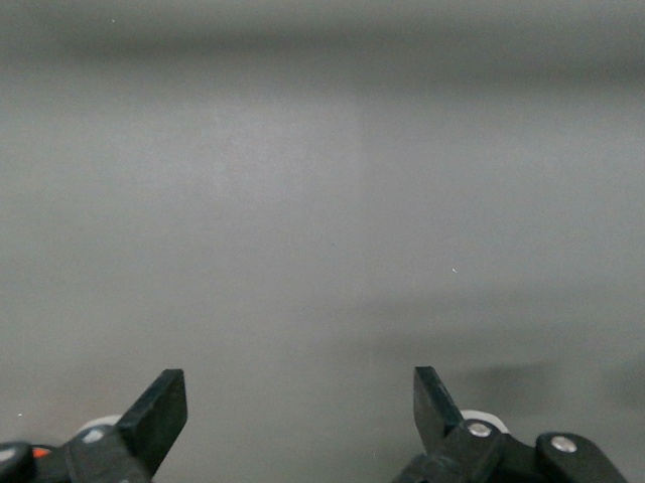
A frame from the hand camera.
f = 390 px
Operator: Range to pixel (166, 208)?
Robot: 586mm
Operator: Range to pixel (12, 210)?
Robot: 584mm
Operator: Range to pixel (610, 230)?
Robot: 595mm
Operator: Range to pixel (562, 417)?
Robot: 627mm
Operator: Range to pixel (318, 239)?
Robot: 594mm
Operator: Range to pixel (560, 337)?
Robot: 613mm
